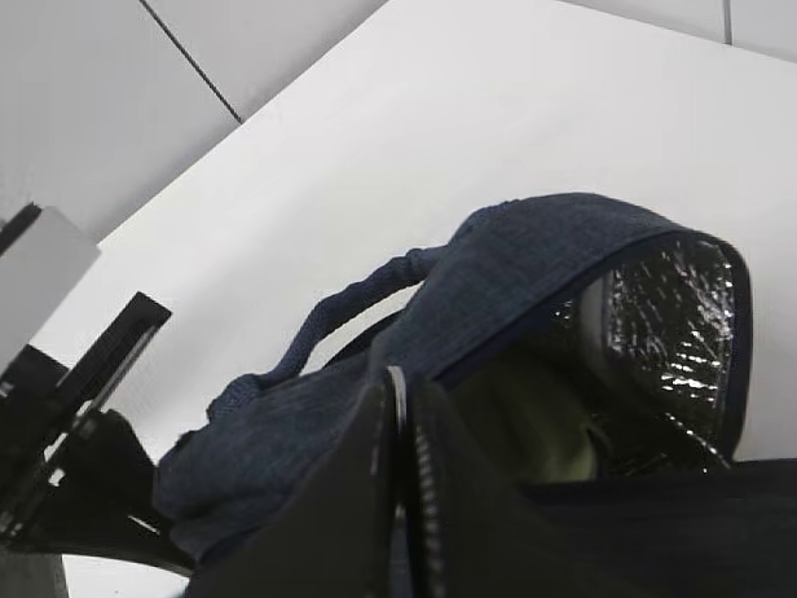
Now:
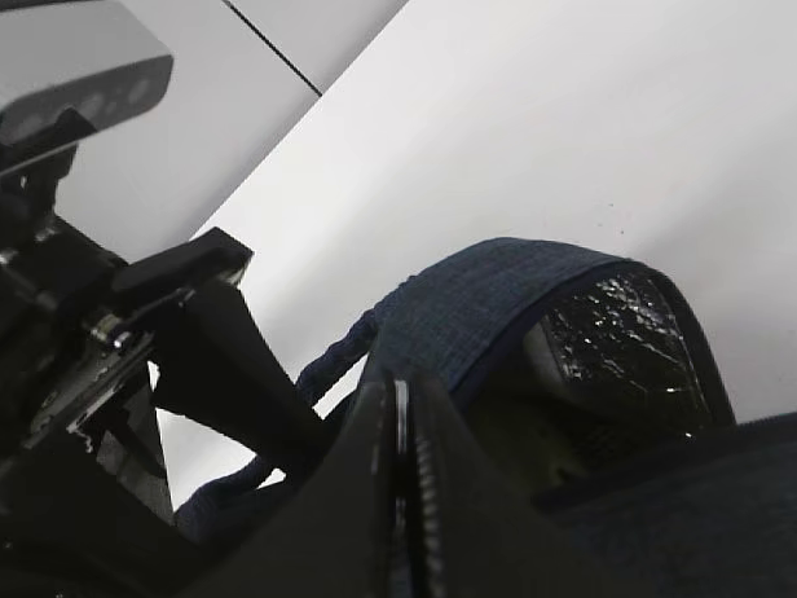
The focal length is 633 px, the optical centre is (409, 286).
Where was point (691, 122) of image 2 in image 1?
[579, 174]
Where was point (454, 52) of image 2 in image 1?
[368, 101]
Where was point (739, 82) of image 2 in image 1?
[617, 144]
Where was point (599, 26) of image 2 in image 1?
[500, 91]
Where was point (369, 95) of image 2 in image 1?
[282, 132]
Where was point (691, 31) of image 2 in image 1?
[578, 102]
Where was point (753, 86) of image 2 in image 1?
[628, 148]
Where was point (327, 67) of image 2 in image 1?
[240, 104]
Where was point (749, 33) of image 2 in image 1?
[625, 106]
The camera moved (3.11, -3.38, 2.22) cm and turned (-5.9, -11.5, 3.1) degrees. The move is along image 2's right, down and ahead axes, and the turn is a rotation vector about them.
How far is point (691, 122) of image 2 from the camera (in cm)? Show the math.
In image 1: (579, 174)
Lens distortion: small
With the camera's turn undone = (579, 174) rotated by (5.9, 11.5, -3.1) degrees = (723, 79)
Disparity in y = 79 − 122 = -43 px
Pixels from centre = 79 − 286 = -207 px
Depth = (focal length × move down − pixels from centre × move ahead) / disparity = (633 × (-3.38) − (-207) × 2.22) / (-43) = (-2139.54 − (-459.54)) / (-43) = -1680 / (-43) = 39.1 cm
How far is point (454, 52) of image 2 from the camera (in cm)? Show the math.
In image 1: (368, 101)
Lens distortion: small
With the camera's turn undone = (368, 101) rotated by (5.9, 11.5, -3.1) degrees = (484, 25)
Disparity in x = 484 − 454 = 30 px
Pixels from centre = 484 − 409 = 75 px
Depth = (focal length × move right − pixels from centre × move ahead) / disparity = (633 × 3.11 − 75 × 2.22) / 30 = (1968.63 − 166.5) / 30 = 1802.13 / 30 = 60.1 cm
